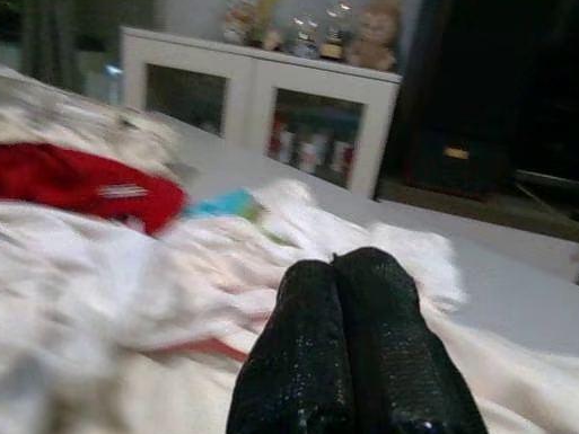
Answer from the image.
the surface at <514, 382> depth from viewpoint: 28.8 cm
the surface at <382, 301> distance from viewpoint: 7.5 cm
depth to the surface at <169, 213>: 52.1 cm
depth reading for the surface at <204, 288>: 34.8 cm
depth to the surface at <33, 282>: 28.7 cm
